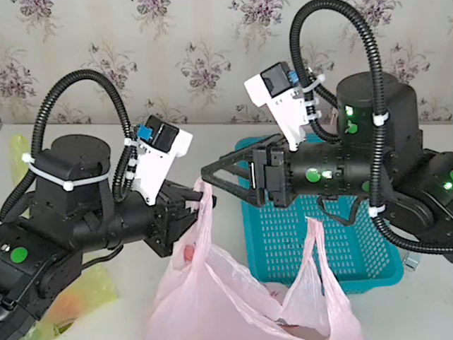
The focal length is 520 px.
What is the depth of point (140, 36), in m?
1.087
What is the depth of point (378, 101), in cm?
44.3
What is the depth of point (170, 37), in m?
1.088
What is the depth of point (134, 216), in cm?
55.4
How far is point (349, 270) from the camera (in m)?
0.981
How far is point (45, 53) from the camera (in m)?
1.103
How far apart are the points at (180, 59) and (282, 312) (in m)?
0.653
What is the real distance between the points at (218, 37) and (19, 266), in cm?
76.6
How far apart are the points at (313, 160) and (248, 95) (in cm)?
9.6
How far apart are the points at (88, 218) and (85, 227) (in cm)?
0.9
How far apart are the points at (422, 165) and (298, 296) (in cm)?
26.6
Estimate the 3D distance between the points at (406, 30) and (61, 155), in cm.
86.2
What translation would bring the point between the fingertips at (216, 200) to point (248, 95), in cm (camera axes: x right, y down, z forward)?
3.5, -11.6, -9.8
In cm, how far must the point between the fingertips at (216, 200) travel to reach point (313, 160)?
15.9
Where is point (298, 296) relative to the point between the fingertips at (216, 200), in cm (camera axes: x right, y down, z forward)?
10.8, 12.7, 2.9
